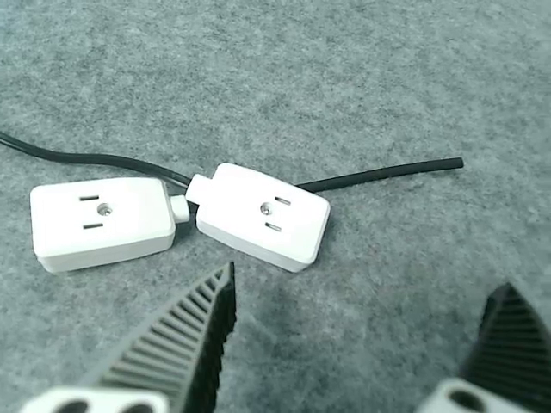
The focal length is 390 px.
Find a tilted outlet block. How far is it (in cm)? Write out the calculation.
Position in the image: (263, 216)
Edge pixels: (190, 186), (321, 240)
Size in pixels = sqrt((321 - 190)^2 + (240 - 186)^2) = 142 px
Physical size ≈ 5.2 cm
Depth = focal length * physical size / size in pixels = 390 * 5.2 / 142 = 14.3 cm
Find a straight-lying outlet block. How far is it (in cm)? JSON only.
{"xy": [99, 219], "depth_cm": 13.1}
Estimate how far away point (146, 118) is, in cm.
17.1
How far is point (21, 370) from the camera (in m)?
0.132
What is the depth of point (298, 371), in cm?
13.8
